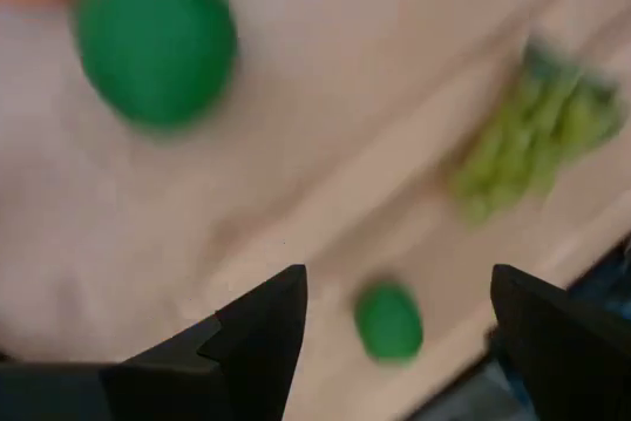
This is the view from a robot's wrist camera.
- Up or down relative to the camera picture to get the arm pointing at the green lime at x=157, y=45? Reply in plain English.
- For the jaws to point directly at the green lime at x=157, y=45, the camera frame direction is up.
- How much do the fingers need to go left or right to get in line with the green lime at x=157, y=45? Reply in plain English.
- The lateral move that lines the hand up with the green lime at x=157, y=45 is 3.8 inches left.
- how far forward along the gripper's axis is the green lime at x=157, y=45 relative to the finger tips
Reply in plain English.
- The approach-axis offset between the TCP and the green lime at x=157, y=45 is 3.0 inches.
